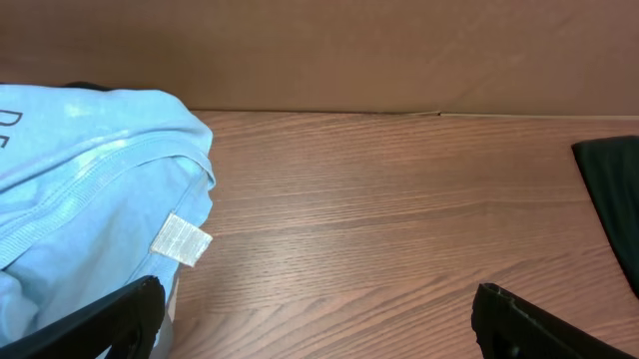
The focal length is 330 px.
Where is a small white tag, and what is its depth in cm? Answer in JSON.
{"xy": [181, 243], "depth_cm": 23.1}
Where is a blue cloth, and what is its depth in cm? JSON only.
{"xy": [105, 165], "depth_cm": 21.5}
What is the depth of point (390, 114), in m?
0.524
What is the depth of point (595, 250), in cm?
57.9
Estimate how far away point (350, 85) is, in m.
0.423
